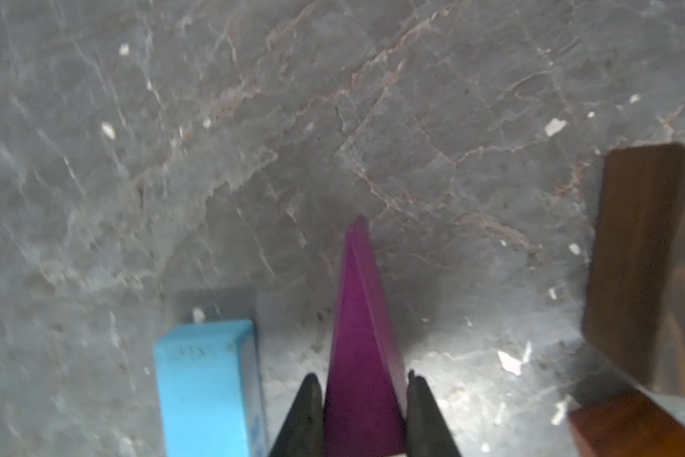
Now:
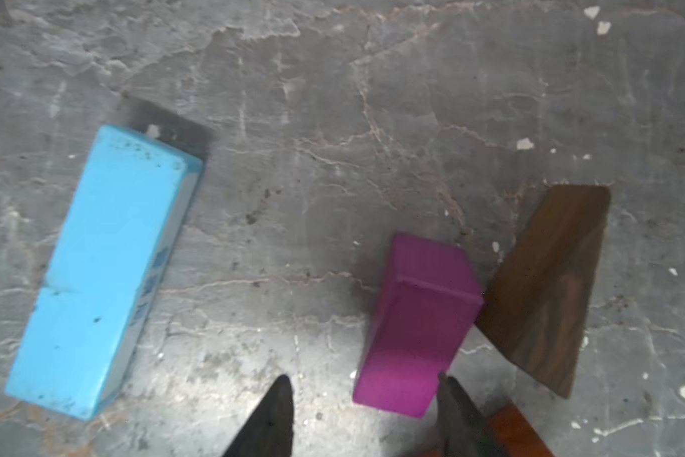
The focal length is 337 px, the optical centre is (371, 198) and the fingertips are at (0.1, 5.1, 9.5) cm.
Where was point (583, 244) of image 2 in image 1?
[682, 224]
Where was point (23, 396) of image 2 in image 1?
out of view
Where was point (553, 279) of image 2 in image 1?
[665, 281]
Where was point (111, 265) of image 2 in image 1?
out of view
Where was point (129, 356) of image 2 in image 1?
out of view
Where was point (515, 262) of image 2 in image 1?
[605, 260]
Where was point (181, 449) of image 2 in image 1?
out of view
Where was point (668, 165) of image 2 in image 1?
out of view
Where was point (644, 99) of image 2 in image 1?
out of view
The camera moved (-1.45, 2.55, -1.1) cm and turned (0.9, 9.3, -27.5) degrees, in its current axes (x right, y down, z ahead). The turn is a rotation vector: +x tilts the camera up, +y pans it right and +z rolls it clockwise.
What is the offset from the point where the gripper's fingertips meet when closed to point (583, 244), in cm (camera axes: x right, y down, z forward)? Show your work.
In image 1: (682, 224)
Lens distortion: small
With the camera's turn undone = (682, 224) rotated by (-0.9, -9.3, 27.5) degrees = (555, 339)
Disparity in y = 339 - 244 = 95 px
Pixels from centre = 339 - 198 = 141 px
Depth = (focal length * move down - pixels from centre * move ahead) / disparity = (337 * 2.55 - 141 * (-1.1)) / 95 = (859.35 - (-155.1)) / 95 = 1014.45 / 95 = 10.7 cm
Right of the camera ~ 6.8 cm
Down from the camera ~ 1.3 cm
Offset = (right, down, depth) - fingertips = (6.8, 1.3, 10.7) - (0.1, 5.1, 9.5) = (6.7, -3.8, 1.2) cm
Between the fingers? no
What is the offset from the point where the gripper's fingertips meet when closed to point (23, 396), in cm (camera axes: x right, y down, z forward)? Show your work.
In image 1: out of view, so can't triangulate
Depth ~ 10.7 cm
Right of the camera ~ -11.1 cm
Down from the camera ~ 5.9 cm
Offset = (right, down, depth) - fingertips = (-11.1, 5.9, 10.7) - (0.1, 5.1, 9.5) = (-11.2, 0.8, 1.2) cm
Between the fingers? no
